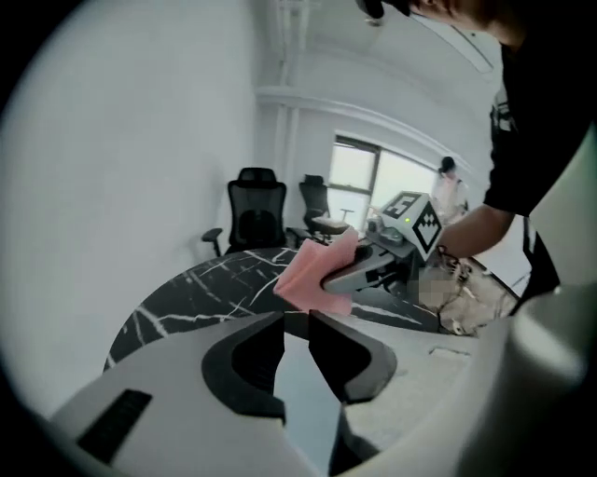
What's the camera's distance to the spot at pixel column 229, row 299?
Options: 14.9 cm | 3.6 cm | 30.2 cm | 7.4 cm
30.2 cm

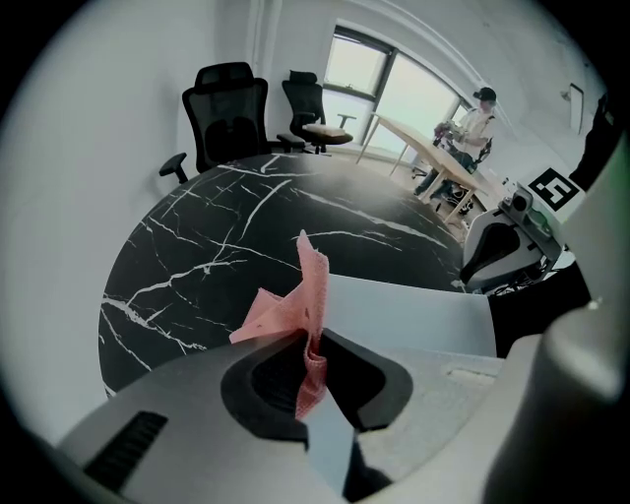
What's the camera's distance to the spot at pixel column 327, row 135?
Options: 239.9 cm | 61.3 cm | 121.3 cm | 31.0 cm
121.3 cm

